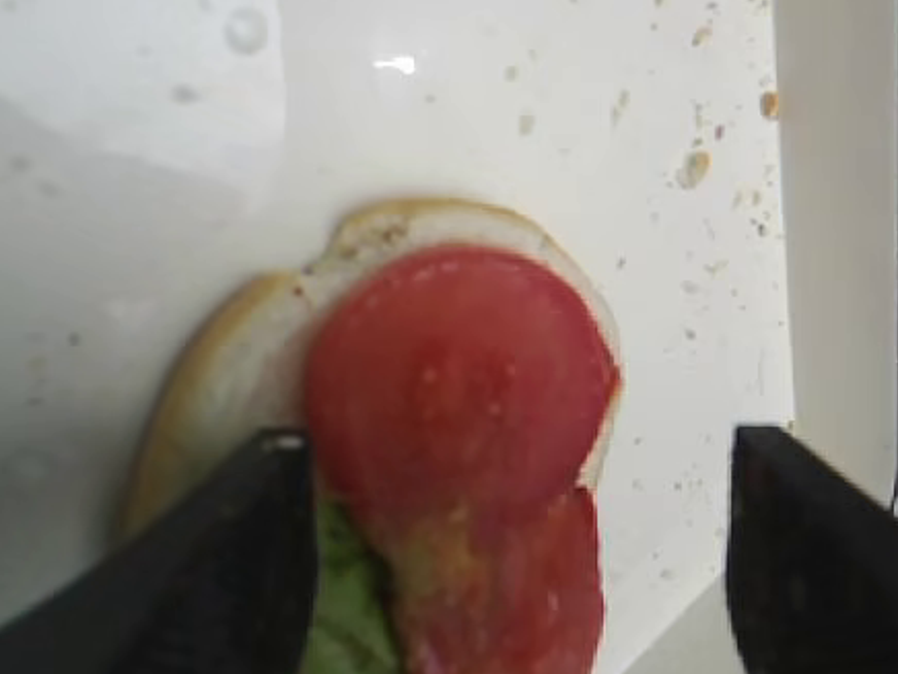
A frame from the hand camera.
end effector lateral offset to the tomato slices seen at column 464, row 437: 8 millimetres to the left
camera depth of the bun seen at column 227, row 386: 133 millimetres
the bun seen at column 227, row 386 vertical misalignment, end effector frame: 7 millimetres up
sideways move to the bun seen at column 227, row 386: 39 millimetres to the left
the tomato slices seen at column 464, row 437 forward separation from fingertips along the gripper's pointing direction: 23 millimetres
